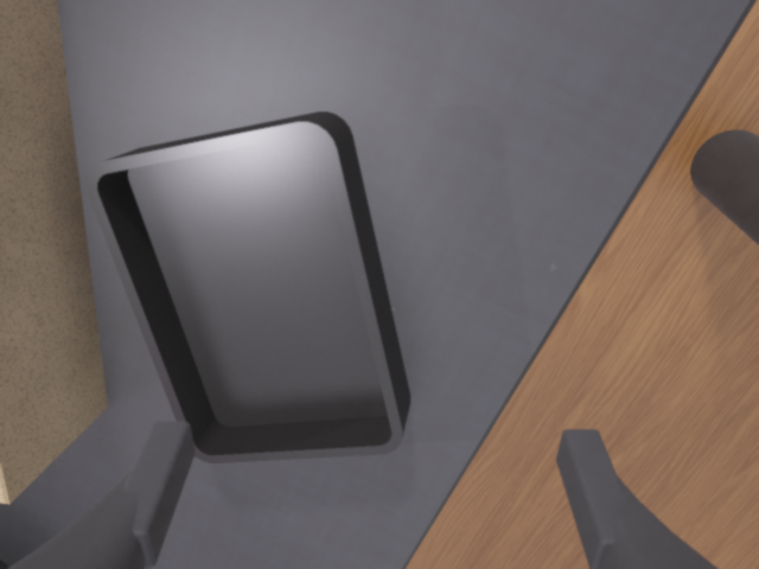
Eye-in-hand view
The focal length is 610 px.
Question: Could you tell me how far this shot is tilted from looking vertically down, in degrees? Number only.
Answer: 26

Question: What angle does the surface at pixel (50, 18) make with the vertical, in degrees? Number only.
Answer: 0

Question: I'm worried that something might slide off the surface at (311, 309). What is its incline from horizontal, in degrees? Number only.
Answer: 0

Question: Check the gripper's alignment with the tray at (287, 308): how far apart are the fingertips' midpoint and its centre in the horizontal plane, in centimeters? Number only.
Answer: 5

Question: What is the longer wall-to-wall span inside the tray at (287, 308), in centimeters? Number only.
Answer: 10

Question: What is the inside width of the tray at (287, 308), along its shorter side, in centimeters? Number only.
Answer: 7

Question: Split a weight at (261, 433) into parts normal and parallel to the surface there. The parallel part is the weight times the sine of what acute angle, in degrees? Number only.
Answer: 90

